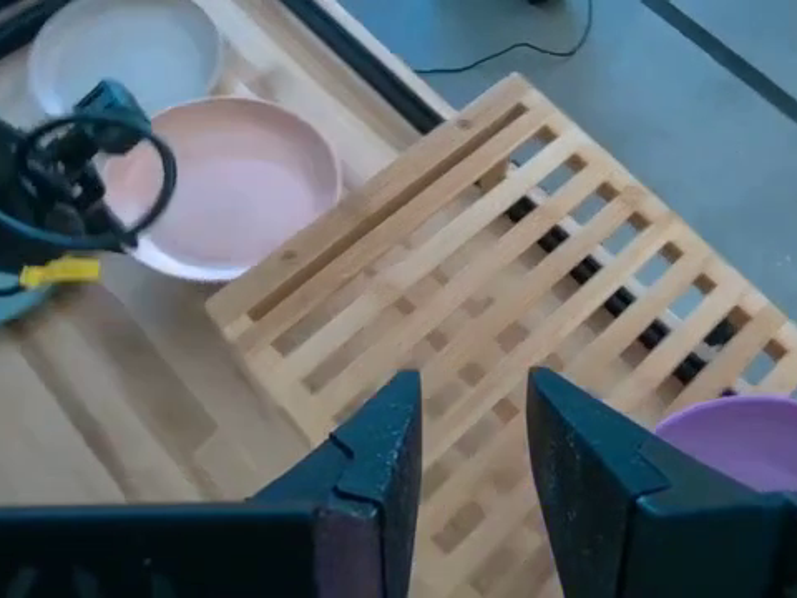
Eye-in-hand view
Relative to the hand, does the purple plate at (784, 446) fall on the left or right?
Should be right.

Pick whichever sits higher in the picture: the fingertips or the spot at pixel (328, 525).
In the picture, the fingertips appear higher than the spot at pixel (328, 525).

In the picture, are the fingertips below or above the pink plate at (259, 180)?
In the picture, the fingertips are below the pink plate at (259, 180).

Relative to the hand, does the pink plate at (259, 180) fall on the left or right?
Should be left.

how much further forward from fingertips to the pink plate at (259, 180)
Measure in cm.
Around 41.6 cm forward.

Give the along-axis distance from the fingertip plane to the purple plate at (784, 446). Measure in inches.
Looks like 5.0 in.

